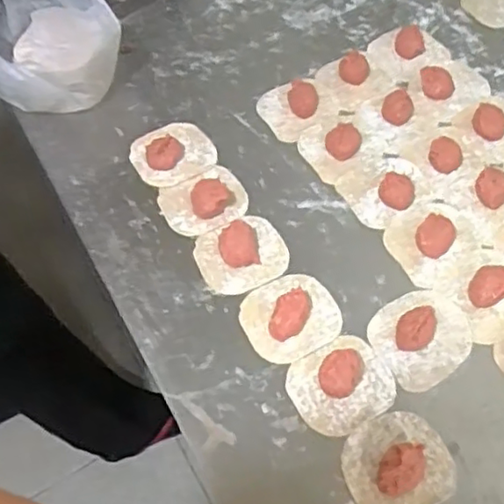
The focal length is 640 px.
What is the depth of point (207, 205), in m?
0.604
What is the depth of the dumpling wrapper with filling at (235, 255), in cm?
58.2
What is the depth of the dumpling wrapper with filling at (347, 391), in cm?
50.7
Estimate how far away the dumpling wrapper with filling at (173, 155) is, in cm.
64.4
